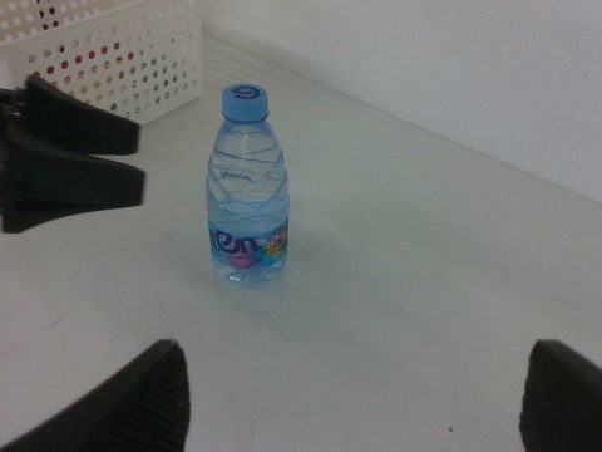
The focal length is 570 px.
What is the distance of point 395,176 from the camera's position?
23.99 inches

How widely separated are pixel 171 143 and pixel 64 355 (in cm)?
29.7

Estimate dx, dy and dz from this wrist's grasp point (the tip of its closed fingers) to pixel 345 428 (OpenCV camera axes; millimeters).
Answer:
(17, 100, 252)

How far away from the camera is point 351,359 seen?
415 mm

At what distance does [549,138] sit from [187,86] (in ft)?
1.39

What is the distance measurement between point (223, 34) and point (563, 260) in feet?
1.91

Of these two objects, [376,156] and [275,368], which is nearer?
[275,368]

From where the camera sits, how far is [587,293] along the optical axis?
0.48 m

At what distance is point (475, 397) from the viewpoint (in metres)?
0.39

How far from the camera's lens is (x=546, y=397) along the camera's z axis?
0.11 m

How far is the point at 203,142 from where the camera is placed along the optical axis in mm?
646

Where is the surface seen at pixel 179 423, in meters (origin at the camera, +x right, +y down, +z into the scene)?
(-0.024, 0.039, 0.114)

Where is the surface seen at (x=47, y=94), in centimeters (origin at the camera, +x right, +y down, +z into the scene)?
(-15.5, -8.0, 35.5)

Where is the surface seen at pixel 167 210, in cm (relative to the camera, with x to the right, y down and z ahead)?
(-12.7, -1.5, 54.6)

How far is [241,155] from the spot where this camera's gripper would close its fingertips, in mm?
292

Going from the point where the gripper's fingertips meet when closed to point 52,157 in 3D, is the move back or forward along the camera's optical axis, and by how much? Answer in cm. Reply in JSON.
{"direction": "forward", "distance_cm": 16.8}

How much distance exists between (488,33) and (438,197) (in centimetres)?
17.5

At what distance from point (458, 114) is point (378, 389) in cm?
37.1

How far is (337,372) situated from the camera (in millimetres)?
405

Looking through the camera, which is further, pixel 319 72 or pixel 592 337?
pixel 319 72

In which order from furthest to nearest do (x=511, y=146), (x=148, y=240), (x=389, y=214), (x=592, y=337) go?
(x=511, y=146) → (x=389, y=214) → (x=148, y=240) → (x=592, y=337)

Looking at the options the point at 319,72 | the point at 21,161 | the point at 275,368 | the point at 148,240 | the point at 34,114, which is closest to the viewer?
the point at 21,161

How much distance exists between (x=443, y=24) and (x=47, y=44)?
39.1 centimetres

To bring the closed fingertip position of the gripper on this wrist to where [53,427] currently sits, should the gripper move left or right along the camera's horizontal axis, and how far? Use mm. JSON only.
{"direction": "left", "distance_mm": 47}

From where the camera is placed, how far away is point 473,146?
2.148 ft

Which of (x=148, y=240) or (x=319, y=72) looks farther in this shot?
(x=319, y=72)

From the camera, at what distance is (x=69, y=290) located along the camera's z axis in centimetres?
45.8
